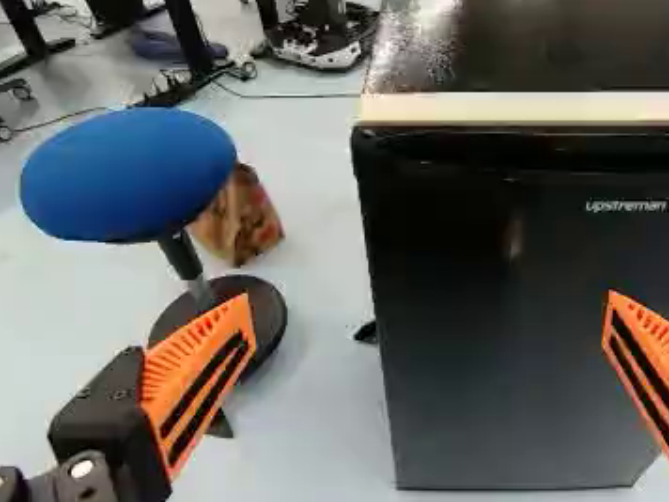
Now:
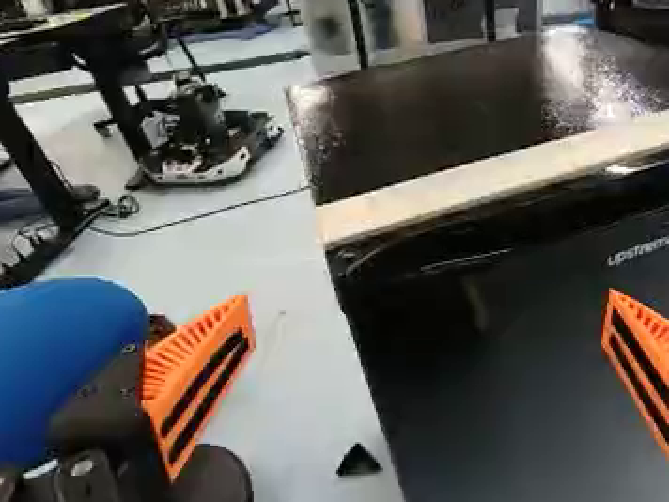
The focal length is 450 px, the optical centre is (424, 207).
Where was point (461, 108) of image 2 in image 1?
[523, 43]
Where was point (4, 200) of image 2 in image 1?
[154, 39]
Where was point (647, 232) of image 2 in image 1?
[631, 192]
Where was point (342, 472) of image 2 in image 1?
[359, 338]
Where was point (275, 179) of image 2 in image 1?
hidden
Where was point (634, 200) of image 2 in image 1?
[626, 160]
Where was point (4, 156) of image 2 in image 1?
[160, 1]
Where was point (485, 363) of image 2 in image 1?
[462, 258]
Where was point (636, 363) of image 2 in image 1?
on the gripper
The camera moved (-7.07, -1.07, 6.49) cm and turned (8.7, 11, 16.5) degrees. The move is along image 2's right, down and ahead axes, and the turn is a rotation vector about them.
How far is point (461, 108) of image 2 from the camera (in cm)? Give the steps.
Match in image 1: (523, 43)
Lens distortion: small
With the camera's turn undone = (523, 43) rotated by (-8.7, -11, -16.5) degrees = (396, 110)
Shift in x = 396 - 461 = -65 px
Pixels from centre = 396 - 424 = -28 px
Depth = (focal length * move right - pixels from centre * move ahead) / shift = (450 * (-7.07) - (-28) * 6.49) / (-65) = (-3181.5 - (-181.72)) / (-65) = -2999.78 / (-65) = 46.2 cm
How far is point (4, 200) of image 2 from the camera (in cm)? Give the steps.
Match in image 1: (154, 39)
Lens distortion: small
With the camera's turn undone = (154, 39) rotated by (-8.7, -11, -16.5) degrees = (-1, 198)
Shift in x = -1 - 4 = -5 px, too small to triangulate
Estimated depth ≈ 222.0 cm
